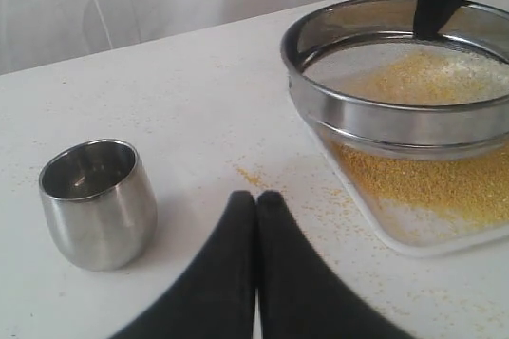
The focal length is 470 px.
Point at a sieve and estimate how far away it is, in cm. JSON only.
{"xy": [412, 117], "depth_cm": 33.0}
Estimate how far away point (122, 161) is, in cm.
35.2
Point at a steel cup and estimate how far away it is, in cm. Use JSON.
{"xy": [100, 201], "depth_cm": 30.7}
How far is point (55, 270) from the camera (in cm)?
35.0
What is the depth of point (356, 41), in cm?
52.0
